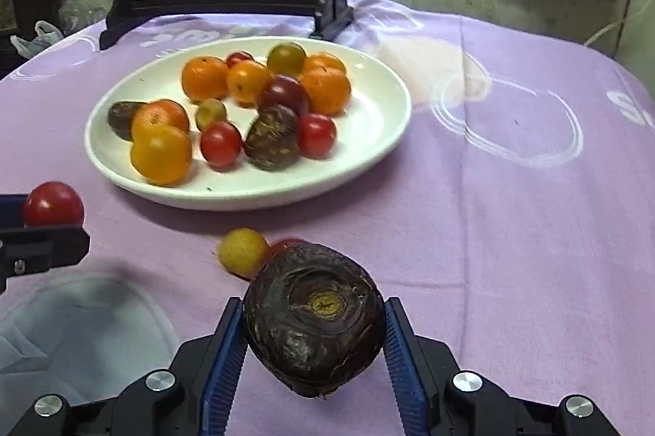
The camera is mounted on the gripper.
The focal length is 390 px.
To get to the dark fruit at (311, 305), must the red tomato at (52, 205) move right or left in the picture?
right
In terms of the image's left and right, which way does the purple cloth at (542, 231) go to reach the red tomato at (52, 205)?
left
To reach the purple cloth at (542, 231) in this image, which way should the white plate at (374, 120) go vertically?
down
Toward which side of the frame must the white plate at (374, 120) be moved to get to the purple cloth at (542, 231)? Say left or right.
right
